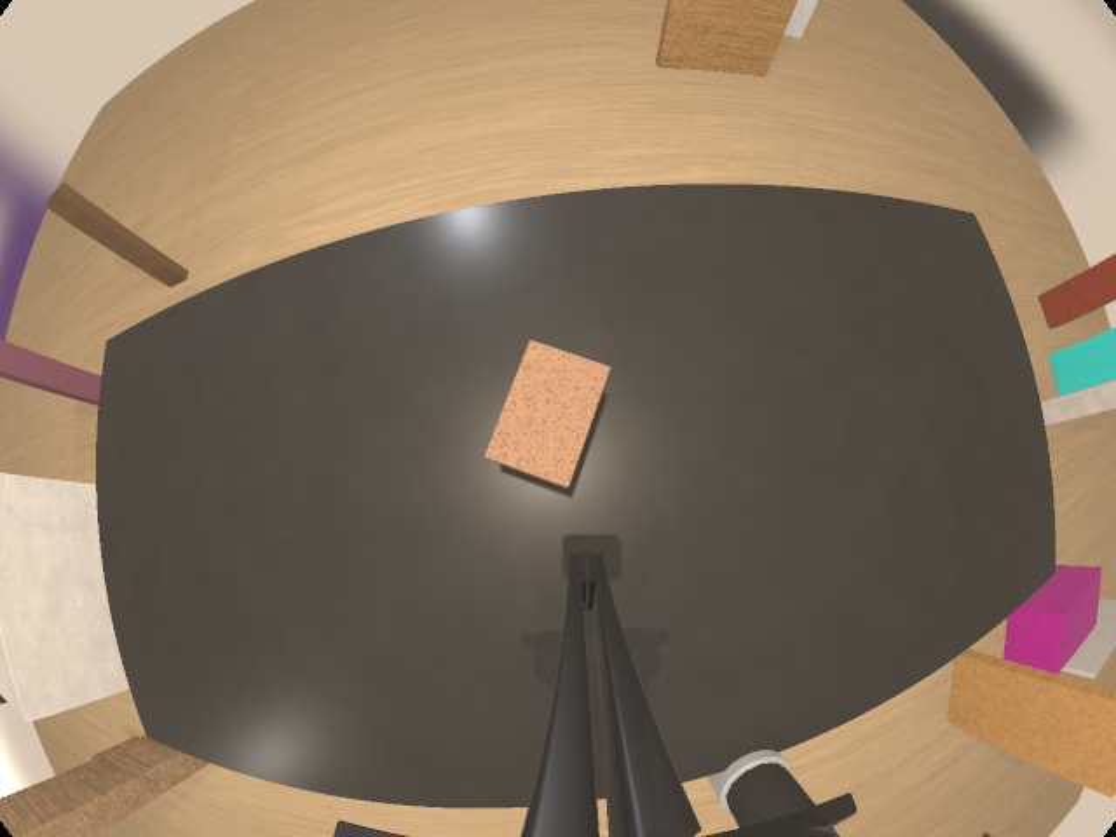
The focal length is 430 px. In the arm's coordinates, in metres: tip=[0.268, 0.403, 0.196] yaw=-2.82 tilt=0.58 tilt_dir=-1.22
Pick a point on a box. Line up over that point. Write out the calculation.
Box: at (548, 414)
Going straight down, the gripper lands at: (571, 520)
Error right in the picture ≈ -0.019 m
Error up in the picture ≈ 0.086 m
Picture right, in the arm's axes = (cos(yaw), sin(yaw)) = (cos(-2.82), sin(-2.82)) = (-0.949, -0.316)
Picture up, in the arm's axes = (-sin(yaw), cos(yaw)) = (0.316, -0.949)
Move = error right · picture right + error up · picture up = -0.019 · (-0.949, -0.316) + 0.086 · (0.316, -0.949) = (0.045, -0.076) m
New position = tip + move = (0.268, 0.403) + (0.045, -0.076) = (0.313, 0.327) m
Distance to move = √(0.045² + (-0.076)²) = 0.088 m
Lined up to begin with (within 0.02 m)? 0.088 ≥ 0.02, so no
